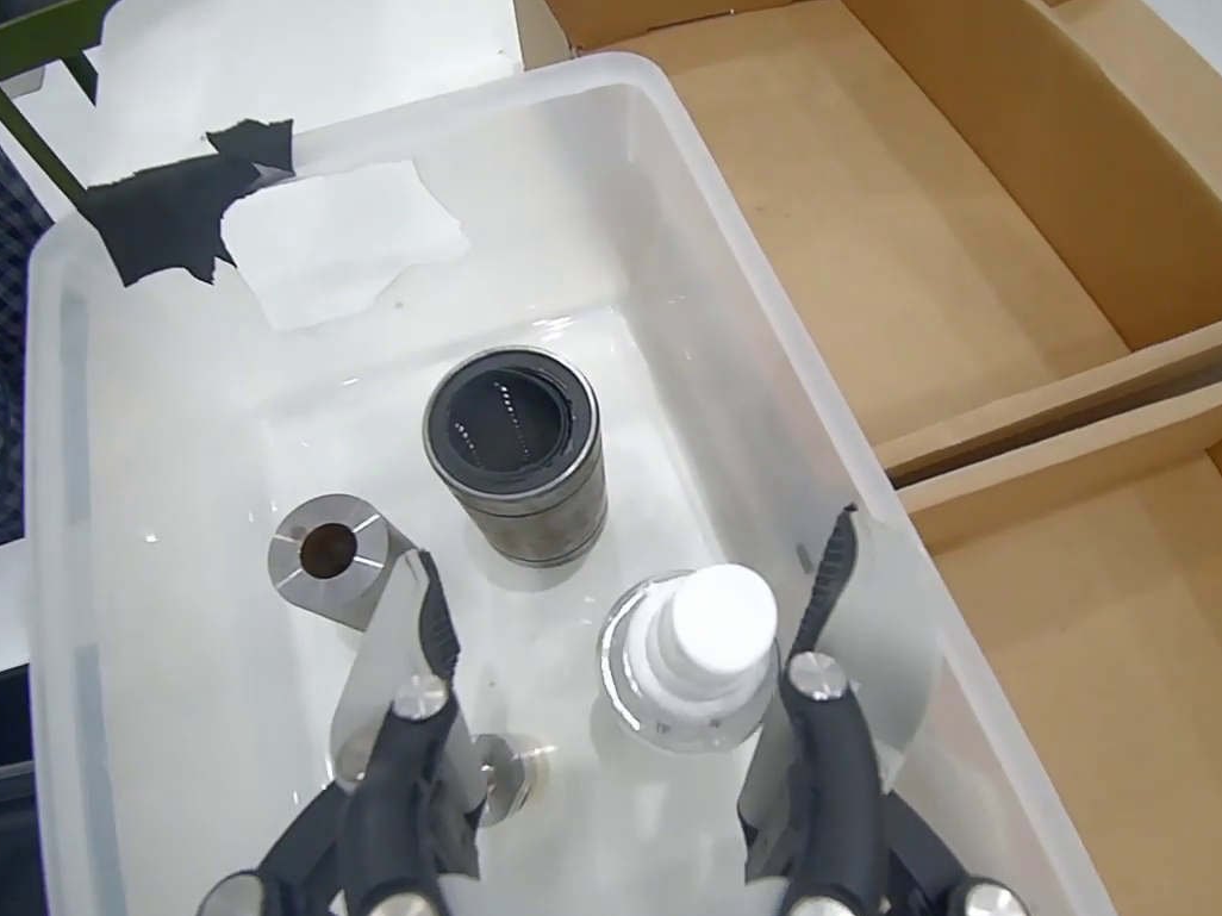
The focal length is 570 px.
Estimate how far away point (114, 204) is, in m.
0.156
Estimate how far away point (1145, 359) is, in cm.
17.2
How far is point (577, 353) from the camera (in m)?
0.256
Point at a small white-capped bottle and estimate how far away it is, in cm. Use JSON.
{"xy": [687, 642], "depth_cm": 7.9}
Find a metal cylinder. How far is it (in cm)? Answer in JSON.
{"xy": [512, 424], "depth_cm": 18.7}
